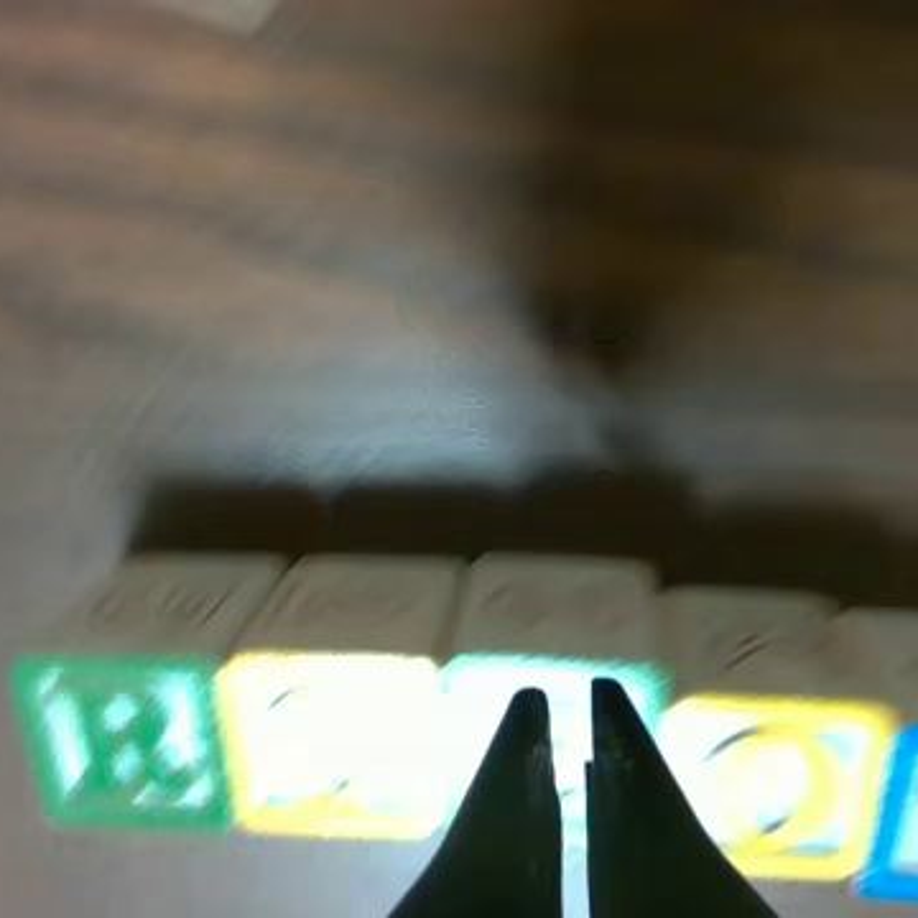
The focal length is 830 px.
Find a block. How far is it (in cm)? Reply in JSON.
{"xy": [113, 677], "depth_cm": 11.3}
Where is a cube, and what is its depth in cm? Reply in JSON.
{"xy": [330, 679], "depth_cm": 11.2}
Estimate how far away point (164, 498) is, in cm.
13.8
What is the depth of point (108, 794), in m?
0.119
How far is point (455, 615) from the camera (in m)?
0.122
